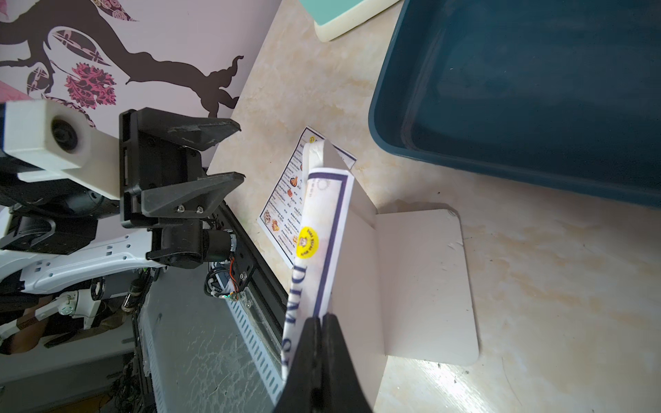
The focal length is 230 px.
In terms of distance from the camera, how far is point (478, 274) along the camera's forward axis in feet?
0.799

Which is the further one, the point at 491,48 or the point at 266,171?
the point at 266,171

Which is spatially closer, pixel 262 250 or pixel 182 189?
pixel 182 189

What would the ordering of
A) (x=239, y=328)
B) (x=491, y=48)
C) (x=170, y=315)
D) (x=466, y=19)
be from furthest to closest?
(x=170, y=315)
(x=239, y=328)
(x=466, y=19)
(x=491, y=48)

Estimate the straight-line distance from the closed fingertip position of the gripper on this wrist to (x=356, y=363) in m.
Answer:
0.111

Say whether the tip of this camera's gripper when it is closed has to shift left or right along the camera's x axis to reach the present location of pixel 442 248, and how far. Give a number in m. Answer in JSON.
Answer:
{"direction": "right", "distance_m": 0.137}

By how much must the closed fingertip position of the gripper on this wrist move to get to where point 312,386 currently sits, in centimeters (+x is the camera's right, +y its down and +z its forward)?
(-0.3, -0.2, -3.1)

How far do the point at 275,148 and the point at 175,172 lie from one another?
0.284 metres

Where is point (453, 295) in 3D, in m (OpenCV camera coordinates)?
(0.142, 0.097, 0.248)

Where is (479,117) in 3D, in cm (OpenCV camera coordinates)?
(18.2, -8.7, 26.8)

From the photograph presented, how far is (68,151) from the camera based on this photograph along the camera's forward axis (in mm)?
146

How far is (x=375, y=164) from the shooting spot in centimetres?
34.1

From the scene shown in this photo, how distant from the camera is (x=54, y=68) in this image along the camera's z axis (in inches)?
18.08

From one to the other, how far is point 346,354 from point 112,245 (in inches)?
19.02

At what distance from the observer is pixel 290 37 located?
547mm

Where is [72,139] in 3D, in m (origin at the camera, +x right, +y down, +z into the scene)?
(-0.162, -0.035, 0.149)

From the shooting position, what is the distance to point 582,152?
0.691 feet

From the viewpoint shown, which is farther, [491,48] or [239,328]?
[239,328]

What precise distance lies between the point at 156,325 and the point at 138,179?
708 mm

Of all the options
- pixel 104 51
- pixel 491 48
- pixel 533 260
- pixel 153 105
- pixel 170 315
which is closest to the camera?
pixel 533 260

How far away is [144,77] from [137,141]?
49.5 centimetres

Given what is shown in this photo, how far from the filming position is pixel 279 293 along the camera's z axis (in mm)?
412

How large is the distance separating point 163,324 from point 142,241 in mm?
408

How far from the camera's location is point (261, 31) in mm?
660

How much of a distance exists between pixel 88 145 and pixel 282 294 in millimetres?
325

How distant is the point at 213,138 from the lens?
234mm

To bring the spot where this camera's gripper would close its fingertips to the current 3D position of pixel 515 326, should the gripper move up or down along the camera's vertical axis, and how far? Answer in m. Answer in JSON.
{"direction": "down", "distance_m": 0.062}
